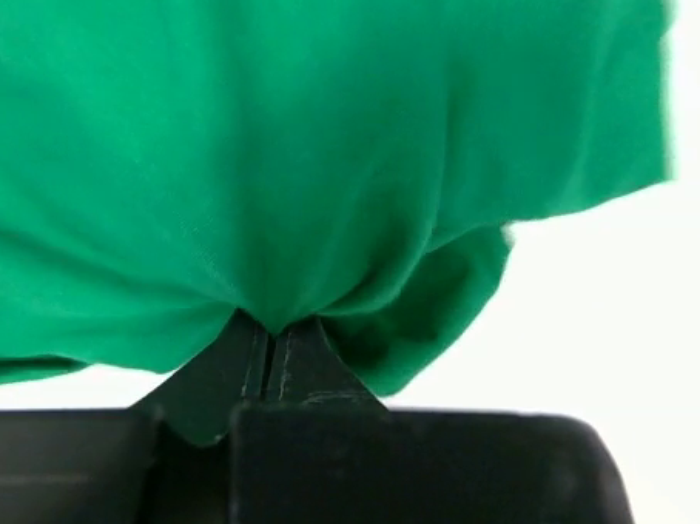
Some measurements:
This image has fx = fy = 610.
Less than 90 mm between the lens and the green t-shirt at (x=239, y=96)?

No

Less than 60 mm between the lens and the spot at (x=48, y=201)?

No

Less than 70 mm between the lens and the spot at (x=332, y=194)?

No

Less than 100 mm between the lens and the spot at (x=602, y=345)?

No

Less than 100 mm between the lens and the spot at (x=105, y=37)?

No

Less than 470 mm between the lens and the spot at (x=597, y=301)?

Yes

